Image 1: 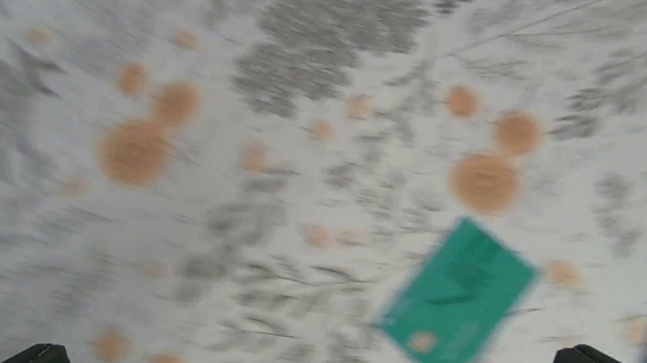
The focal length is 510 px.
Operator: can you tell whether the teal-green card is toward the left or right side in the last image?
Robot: Right
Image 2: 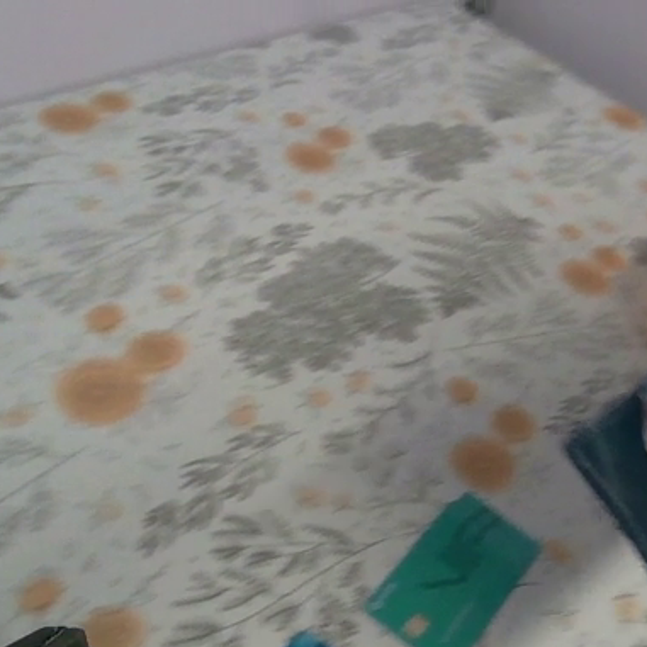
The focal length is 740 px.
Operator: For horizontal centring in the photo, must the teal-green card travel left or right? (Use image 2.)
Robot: Left
